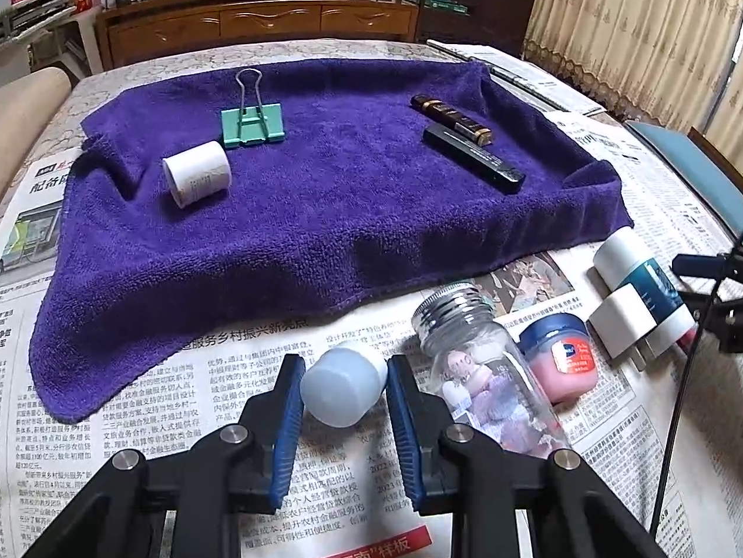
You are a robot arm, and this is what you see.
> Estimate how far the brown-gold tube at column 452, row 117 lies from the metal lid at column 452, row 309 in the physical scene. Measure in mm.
205 millimetres.
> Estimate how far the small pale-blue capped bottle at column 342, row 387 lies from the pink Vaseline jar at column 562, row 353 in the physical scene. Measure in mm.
97 millimetres.
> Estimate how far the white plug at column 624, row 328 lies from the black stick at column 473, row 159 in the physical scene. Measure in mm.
147 millimetres.
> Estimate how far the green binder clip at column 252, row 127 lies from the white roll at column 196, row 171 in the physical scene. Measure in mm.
74 millimetres.
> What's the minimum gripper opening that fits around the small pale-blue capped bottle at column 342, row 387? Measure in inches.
1.1 inches.
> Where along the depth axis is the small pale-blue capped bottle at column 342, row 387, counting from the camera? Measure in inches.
3.9 inches.
